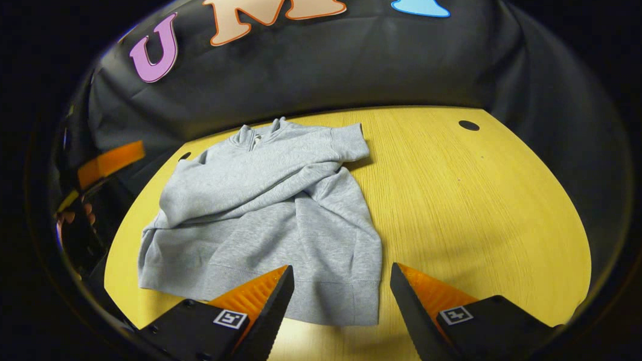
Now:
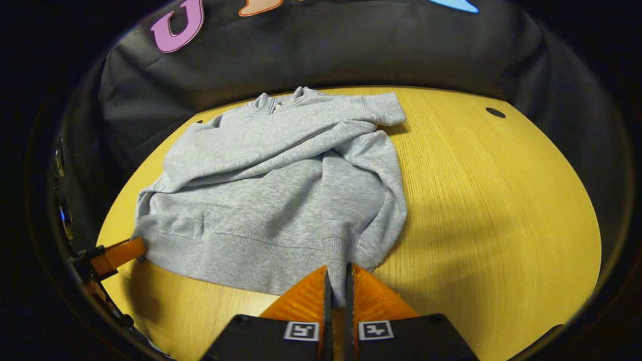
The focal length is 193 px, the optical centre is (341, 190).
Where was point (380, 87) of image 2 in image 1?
[353, 111]
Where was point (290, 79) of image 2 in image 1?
[269, 108]
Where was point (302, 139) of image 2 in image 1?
[273, 184]
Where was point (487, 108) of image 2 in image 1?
[460, 122]
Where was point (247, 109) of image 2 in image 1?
[229, 144]
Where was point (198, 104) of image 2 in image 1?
[185, 134]
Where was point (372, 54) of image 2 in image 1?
[342, 78]
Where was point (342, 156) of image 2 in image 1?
[311, 197]
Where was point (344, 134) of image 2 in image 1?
[307, 179]
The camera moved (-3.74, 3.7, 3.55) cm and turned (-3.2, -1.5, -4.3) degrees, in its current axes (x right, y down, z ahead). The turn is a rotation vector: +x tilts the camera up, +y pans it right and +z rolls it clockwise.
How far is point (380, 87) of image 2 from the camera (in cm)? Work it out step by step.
In image 1: (353, 111)
Lens distortion: too large to triangulate
Estimated depth ≈ 42.6 cm
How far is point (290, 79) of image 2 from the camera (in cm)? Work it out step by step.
In image 1: (269, 108)
Lens distortion: too large to triangulate
Estimated depth ≈ 43.1 cm
